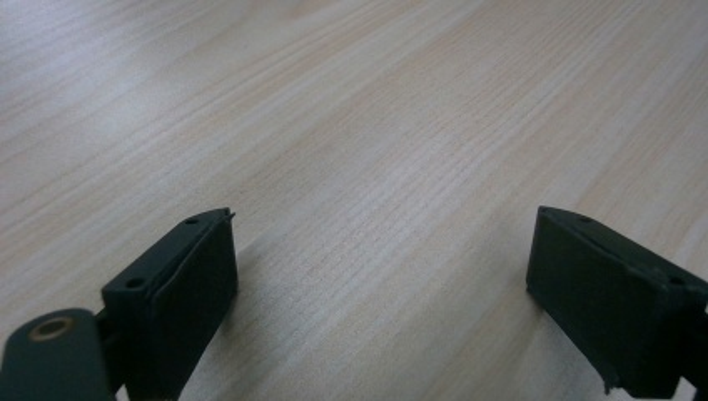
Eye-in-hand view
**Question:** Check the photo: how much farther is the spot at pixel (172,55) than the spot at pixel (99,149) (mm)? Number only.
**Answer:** 22

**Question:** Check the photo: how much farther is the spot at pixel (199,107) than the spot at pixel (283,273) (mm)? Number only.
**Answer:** 29

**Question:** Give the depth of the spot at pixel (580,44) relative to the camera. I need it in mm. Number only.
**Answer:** 152

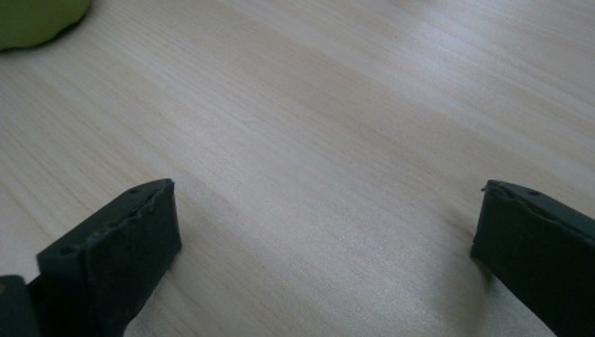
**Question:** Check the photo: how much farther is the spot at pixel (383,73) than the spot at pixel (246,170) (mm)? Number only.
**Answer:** 20

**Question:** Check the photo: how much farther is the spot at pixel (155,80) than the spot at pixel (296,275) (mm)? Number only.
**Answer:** 35

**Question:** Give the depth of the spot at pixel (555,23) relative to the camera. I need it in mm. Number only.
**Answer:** 143

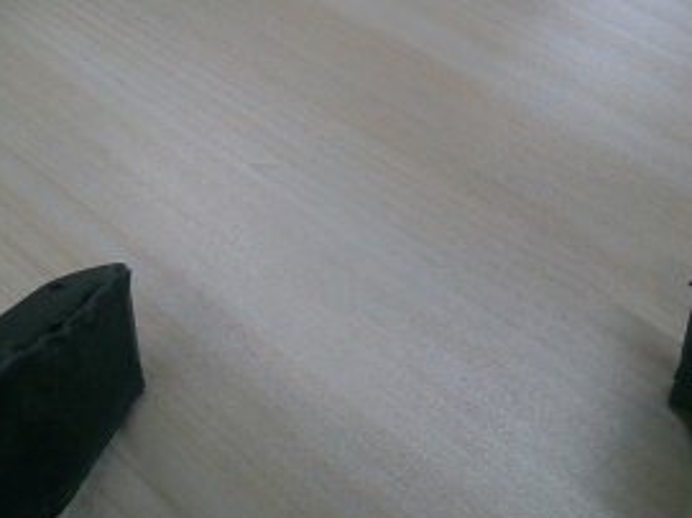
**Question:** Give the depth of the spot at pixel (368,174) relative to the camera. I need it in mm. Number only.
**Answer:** 116

